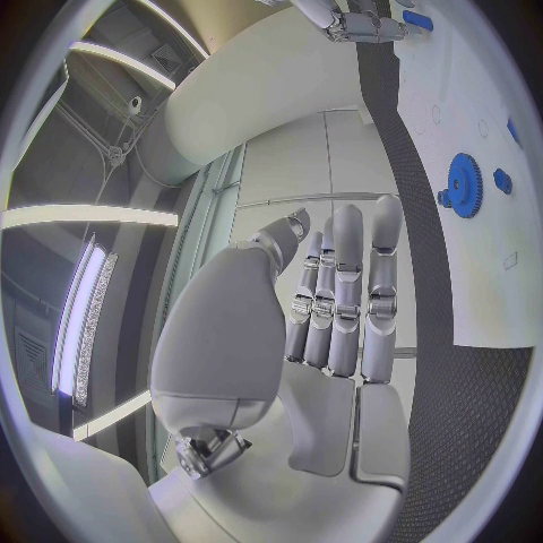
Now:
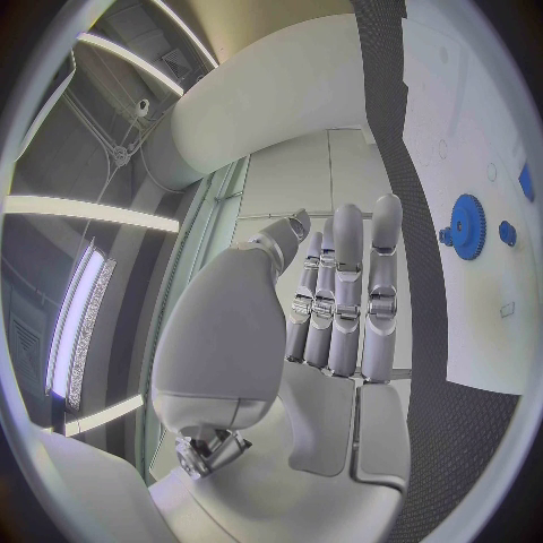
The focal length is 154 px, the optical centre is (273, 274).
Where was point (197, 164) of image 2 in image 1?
[193, 157]
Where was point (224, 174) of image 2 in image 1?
[221, 164]
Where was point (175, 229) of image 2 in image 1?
[175, 222]
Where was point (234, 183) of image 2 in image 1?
[232, 173]
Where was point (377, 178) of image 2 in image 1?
[375, 157]
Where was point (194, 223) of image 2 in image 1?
[193, 216]
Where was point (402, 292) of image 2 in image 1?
[404, 270]
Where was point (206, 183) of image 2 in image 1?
[203, 175]
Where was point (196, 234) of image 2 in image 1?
[196, 227]
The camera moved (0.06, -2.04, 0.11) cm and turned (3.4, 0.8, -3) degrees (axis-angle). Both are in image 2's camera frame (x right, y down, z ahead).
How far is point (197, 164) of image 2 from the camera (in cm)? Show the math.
In image 1: (193, 157)
Lens distortion: too large to triangulate
Depth by eye: about 120.9 cm
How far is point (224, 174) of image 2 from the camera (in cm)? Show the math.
In image 1: (221, 164)
Lens distortion: too large to triangulate
Depth by eye: about 185.2 cm
